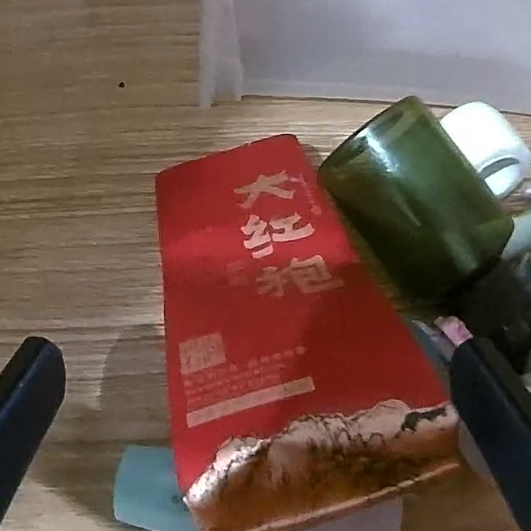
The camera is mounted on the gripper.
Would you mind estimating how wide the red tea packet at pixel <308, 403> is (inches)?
To grasp the red tea packet at pixel <308, 403>, the gripper must open about 2.1 inches.
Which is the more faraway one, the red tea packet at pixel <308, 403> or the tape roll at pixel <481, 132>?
In terms of distance to the camera, between the red tea packet at pixel <308, 403> and the tape roll at pixel <481, 132> the larger belongs to the tape roll.
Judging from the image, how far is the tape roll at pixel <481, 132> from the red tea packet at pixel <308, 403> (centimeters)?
The Euclidean distance from the tape roll at pixel <481, 132> to the red tea packet at pixel <308, 403> measures 12.0 centimeters.
